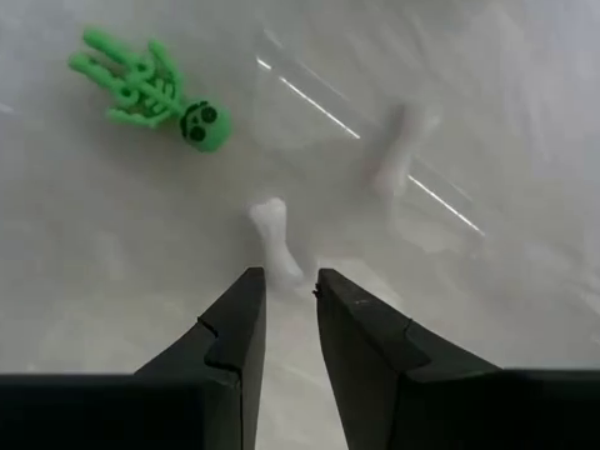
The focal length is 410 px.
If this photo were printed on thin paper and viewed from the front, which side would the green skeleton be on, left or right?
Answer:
Left
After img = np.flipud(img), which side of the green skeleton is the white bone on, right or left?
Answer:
Right
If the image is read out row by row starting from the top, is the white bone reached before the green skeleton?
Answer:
No
